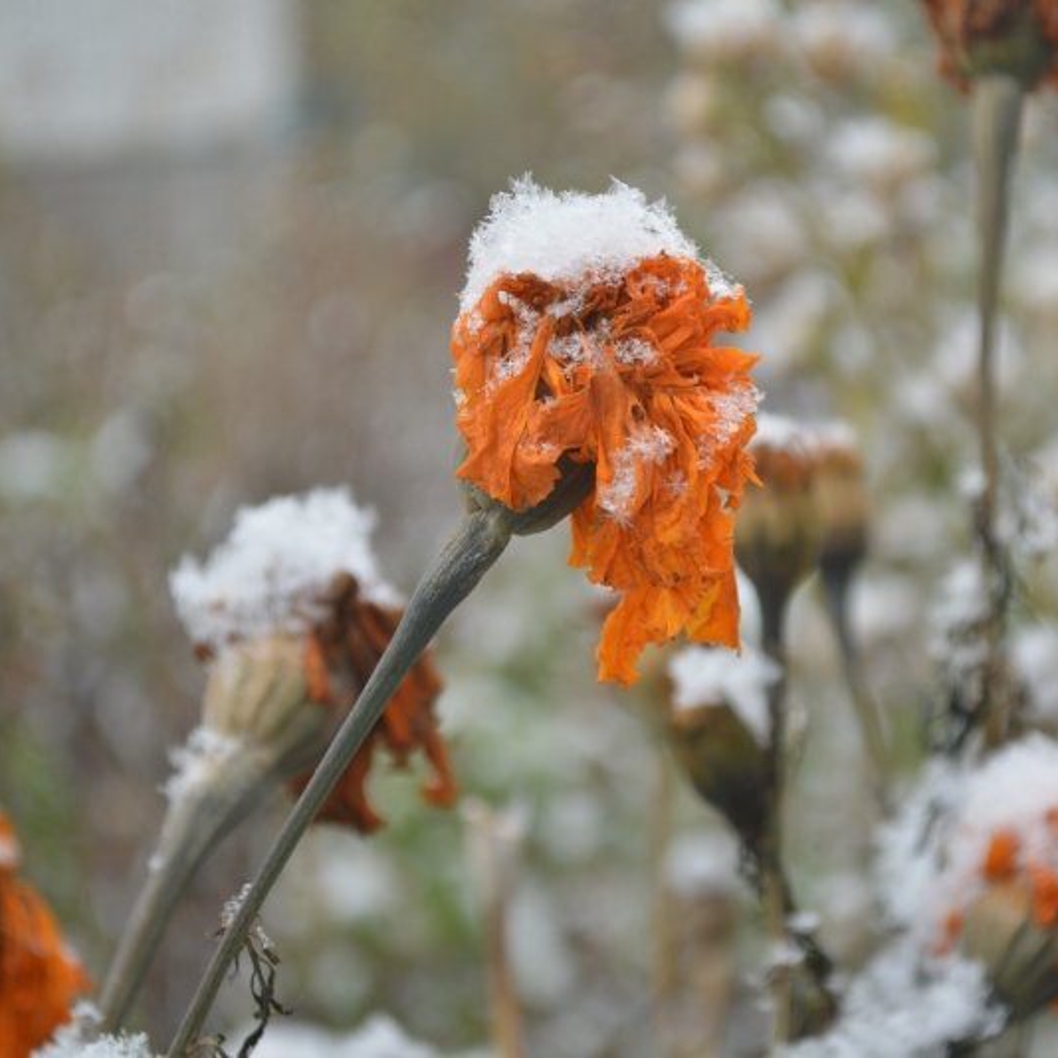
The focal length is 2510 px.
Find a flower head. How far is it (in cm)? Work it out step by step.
Location: (611, 403)
Endpoints: (528, 181), (686, 633)
Apparent span = √((686 - 528)² + (633 - 181)²) = 479 px
Actual span ≈ 5.4 cm
Depth = focal length × actual span / apparent span = 2510 × 5.4 / 479 = 28.3 cm
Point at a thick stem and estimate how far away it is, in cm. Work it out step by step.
Location: (989, 246)
Endpoints: (989, 745), (995, 74)
Apparent span = √((995 - 989)² + (745 - 74)²) = 671 px
Actual span ≈ 10.3 cm
Depth = focal length × actual span / apparent span = 2510 × 10.3 / 671 = 38.5 cm
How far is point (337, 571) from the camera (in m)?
0.34
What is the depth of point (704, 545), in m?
0.28
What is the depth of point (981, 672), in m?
0.38
